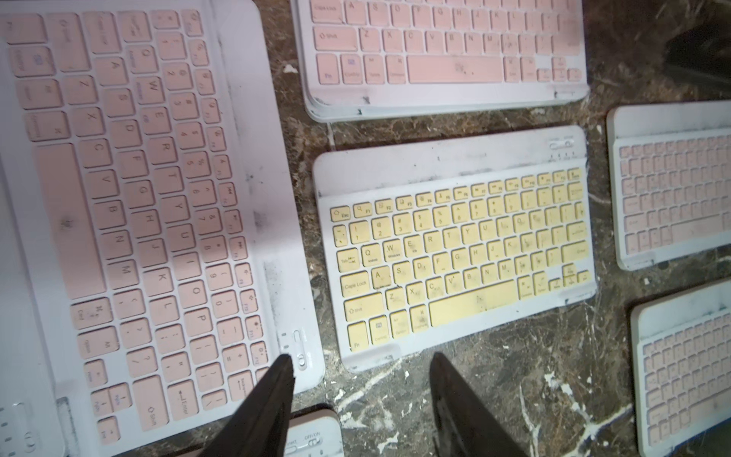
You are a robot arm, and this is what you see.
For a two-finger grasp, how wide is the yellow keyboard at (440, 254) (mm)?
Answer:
My estimate is 104 millimetres.
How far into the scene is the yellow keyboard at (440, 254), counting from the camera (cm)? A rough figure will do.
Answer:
Roughly 21 centimetres.
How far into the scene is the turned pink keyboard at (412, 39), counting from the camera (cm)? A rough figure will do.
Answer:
18 centimetres from the camera.
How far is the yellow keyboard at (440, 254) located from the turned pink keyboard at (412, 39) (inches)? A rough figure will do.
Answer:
Somewhere around 6 inches.
